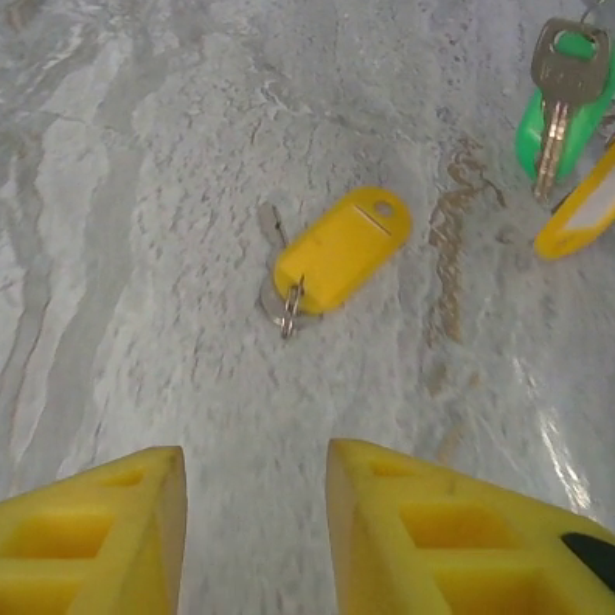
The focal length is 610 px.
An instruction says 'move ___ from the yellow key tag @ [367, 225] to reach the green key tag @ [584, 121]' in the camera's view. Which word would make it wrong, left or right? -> left
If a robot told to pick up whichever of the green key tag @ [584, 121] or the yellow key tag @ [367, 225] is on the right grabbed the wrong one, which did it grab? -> the yellow key tag
